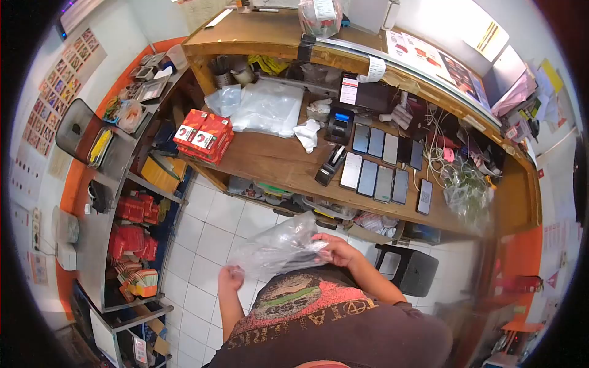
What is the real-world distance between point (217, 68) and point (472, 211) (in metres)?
1.663

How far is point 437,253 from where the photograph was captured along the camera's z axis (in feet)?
4.475

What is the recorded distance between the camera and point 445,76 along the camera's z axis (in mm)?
520

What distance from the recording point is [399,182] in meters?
0.777

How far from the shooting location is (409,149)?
84.2 cm

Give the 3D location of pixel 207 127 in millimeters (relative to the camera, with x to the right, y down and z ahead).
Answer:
(-393, -224, 720)

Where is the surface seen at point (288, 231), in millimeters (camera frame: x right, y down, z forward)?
(-33, 162, 571)

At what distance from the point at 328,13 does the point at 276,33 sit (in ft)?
0.801

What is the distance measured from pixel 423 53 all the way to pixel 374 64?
37.3 cm

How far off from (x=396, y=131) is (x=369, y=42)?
483 mm

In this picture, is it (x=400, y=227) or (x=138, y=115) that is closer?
(x=138, y=115)

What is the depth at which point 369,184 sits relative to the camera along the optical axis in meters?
0.776

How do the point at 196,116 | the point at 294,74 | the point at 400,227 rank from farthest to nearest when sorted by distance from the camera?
1. the point at 400,227
2. the point at 294,74
3. the point at 196,116

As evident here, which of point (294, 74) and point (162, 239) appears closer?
point (294, 74)

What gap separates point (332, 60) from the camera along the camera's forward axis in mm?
539

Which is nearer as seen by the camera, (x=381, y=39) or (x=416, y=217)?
(x=381, y=39)

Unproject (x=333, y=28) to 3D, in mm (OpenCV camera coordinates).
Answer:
(110, -490, 460)

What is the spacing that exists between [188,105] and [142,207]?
42.55 inches

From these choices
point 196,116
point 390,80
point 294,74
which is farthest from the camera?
point 294,74

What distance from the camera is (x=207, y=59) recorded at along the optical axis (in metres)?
0.739

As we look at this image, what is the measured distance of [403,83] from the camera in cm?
52.1

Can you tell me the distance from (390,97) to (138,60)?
7.428 feet

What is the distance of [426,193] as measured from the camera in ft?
2.512
